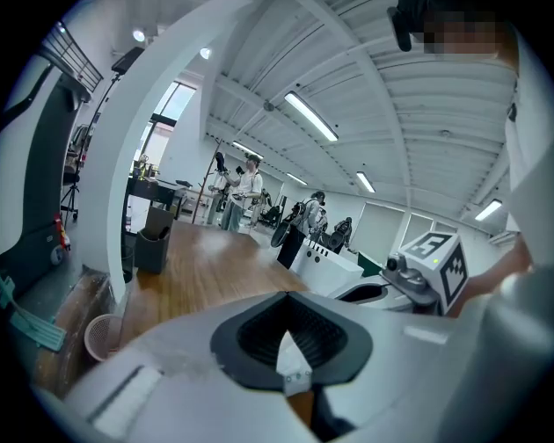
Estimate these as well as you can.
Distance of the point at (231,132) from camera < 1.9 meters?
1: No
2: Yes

1

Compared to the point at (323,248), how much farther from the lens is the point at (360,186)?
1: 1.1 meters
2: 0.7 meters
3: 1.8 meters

3

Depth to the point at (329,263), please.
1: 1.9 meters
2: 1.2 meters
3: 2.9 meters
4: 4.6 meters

1

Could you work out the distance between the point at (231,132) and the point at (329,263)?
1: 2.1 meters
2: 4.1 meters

2

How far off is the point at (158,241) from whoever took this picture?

0.3 meters

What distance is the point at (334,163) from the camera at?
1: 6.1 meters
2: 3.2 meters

2

